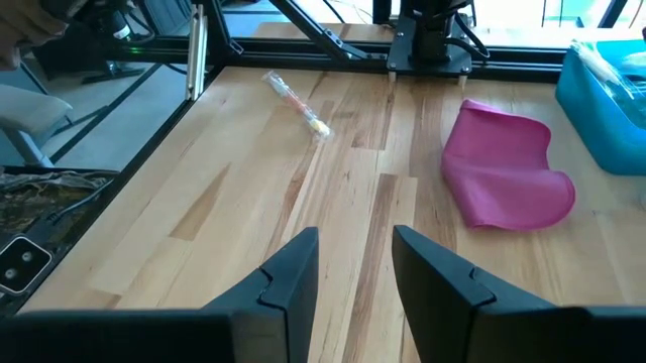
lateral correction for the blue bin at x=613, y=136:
right
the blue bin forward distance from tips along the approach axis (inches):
9.7
